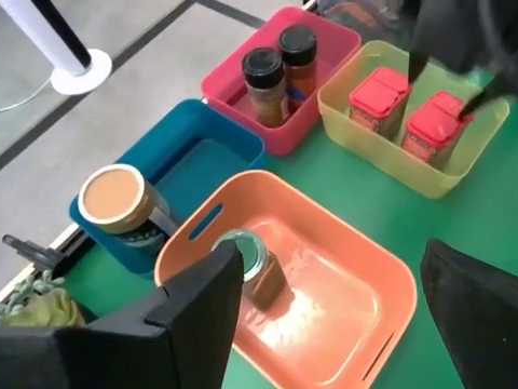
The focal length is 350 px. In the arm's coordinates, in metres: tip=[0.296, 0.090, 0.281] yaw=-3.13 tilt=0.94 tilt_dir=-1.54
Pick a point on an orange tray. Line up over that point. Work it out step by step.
Orange tray: at (318, 344)
Going straight down, the gripper lands at: (319, 373)
Offset right in the image ≈ 0.000 m
Offset up in the image ≈ 0.025 m
Image right, in the arm's axes = (cos(yaw), sin(yaw)) = (cos(-3.13), sin(-3.13)) = (-1.000, -0.012)
Image up, in the arm's axes = (-sin(yaw), cos(yaw)) = (0.012, -1.000)
Move = offset right · image right + offset up · image up = 0.000 · (-1.000, -0.012) + 0.025 · (0.012, -1.000) = (0.000, -0.025) m
Target = tip + move = (0.296, 0.090) + (0.000, -0.025) = (0.296, 0.065) m
Length of the move = √(0.000² + (-0.025)²) = 0.025 m
Lined up to begin with (within 0.02 m)? 0.025 ≥ 0.02, so no
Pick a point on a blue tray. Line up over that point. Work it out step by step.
Blue tray: at (199, 147)
Going straight down, the gripper lands at: (319, 373)
Offset right in the image ≈ -0.148 m
Offset up in the image ≈ 0.262 m
Image right, in the arm's axes = (cos(yaw), sin(yaw)) = (cos(-3.13), sin(-3.13)) = (-1.000, -0.012)
Image up, in the arm's axes = (-sin(yaw), cos(yaw)) = (0.012, -1.000)
Move = offset right · image right + offset up · image up = -0.148 · (-1.000, -0.012) + 0.262 · (0.012, -1.000) = (0.151, -0.260) m
Target = tip + move = (0.296, 0.090) + (0.151, -0.260) = (0.447, -0.170) m
Length of the move = √(0.151² + (-0.260)²) = 0.301 m
Lined up to begin with (within 0.02 m)? 0.301 ≥ 0.02, so no
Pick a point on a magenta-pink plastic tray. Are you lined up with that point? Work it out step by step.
Magenta-pink plastic tray: at (225, 90)
Going straight down, the gripper lands at: (319, 373)
Offset right in the image ≈ -0.113 m
Offset up in the image ≈ 0.324 m
Image right, in the arm's axes = (cos(yaw), sin(yaw)) = (cos(-3.13), sin(-3.13)) = (-1.000, -0.012)
Image up, in the arm's axes = (-sin(yaw), cos(yaw)) = (0.012, -1.000)
Move = offset right · image right + offset up · image up = -0.113 · (-1.000, -0.012) + 0.324 · (0.012, -1.000) = (0.117, -0.323) m
Target = tip + move = (0.296, 0.090) + (0.117, -0.323) = (0.413, -0.233) m
Length of the move = √(0.117² + (-0.323)²) = 0.344 m
Lined up (within 0.02 m)? 0.344 ≥ 0.02, so no
